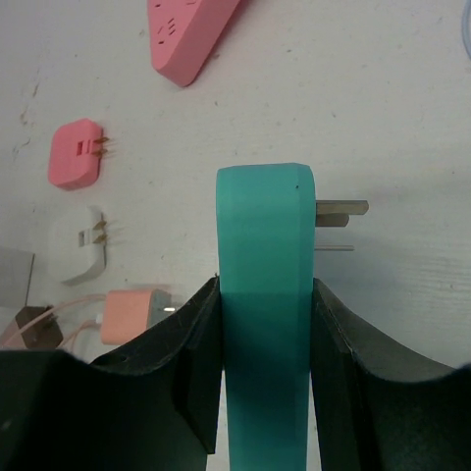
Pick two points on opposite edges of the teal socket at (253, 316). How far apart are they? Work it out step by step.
True span ≈ 2.8 cm
Edge pixels: (223, 316), (310, 316)
Span in pixels = 310 − 223 = 87 px
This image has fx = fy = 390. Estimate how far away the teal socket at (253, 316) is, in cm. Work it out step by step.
Depth = focal length × true span ÷ span in pixels = 390 × 2.8 ÷ 87 = 12.6 cm
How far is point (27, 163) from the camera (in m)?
0.425
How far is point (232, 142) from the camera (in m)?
0.311
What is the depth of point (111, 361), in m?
0.073
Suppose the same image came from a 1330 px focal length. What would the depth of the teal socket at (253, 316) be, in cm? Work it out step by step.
Depth = focal length × true span ÷ span in pixels = 1330 × 2.8 ÷ 87 = 42.8 cm
